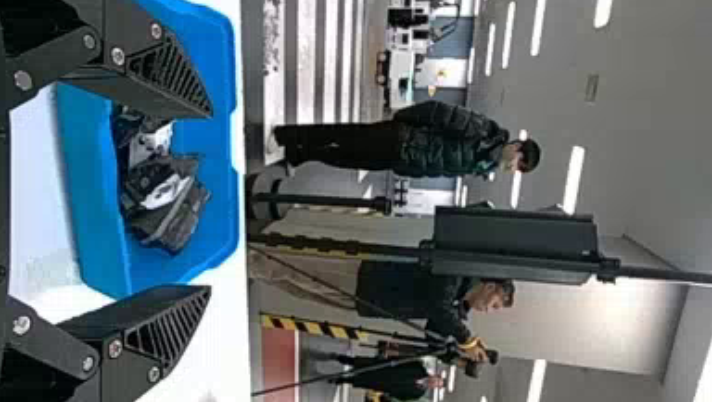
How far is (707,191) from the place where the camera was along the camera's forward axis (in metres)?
2.393

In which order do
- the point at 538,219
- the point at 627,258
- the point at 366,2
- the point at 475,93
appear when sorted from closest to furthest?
the point at 538,219 < the point at 627,258 < the point at 366,2 < the point at 475,93

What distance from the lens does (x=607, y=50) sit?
3.936m

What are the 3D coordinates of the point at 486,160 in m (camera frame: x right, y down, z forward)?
(0.890, -0.279, 2.759)

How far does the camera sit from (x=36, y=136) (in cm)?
34.1

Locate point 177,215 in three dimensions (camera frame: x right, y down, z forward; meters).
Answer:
(-0.216, 0.018, 0.479)

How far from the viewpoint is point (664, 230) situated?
2.755 m

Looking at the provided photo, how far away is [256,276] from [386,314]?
32.83 inches

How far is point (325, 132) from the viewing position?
9.709ft

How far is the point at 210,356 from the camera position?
0.687 m

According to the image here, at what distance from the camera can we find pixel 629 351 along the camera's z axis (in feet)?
8.465

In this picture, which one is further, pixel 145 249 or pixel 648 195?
pixel 648 195

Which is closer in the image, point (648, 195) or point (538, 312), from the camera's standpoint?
point (538, 312)

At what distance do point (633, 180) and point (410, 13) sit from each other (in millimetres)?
6763

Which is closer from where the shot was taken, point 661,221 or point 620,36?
point 661,221

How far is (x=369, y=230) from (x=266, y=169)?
2.952 feet

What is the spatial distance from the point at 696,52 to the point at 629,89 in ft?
2.617

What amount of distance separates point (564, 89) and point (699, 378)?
11.934ft

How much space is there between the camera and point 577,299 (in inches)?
101.22

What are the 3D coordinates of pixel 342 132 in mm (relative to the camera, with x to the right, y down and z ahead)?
(-103, -499, 2927)

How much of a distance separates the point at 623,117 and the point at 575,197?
3.403ft

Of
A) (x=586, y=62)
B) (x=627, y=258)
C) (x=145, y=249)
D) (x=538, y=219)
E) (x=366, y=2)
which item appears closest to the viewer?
(x=145, y=249)

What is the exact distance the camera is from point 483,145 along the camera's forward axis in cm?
271.6
